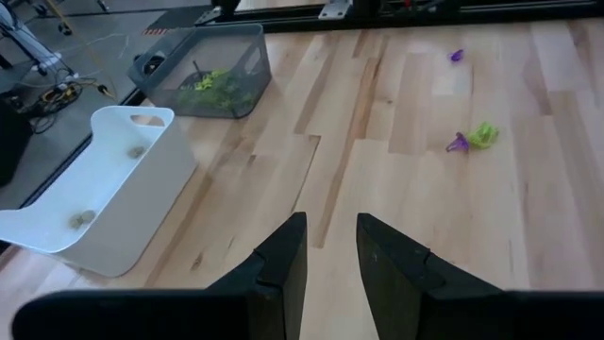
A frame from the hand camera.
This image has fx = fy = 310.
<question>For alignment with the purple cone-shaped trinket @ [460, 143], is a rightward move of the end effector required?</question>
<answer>yes</answer>
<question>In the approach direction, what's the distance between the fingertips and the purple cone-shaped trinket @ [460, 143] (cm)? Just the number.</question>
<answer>24.6</answer>
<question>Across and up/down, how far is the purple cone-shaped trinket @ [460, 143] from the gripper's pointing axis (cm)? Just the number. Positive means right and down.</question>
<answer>16.8, 3.2</answer>
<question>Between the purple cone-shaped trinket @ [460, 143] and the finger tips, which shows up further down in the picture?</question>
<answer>the finger tips</answer>
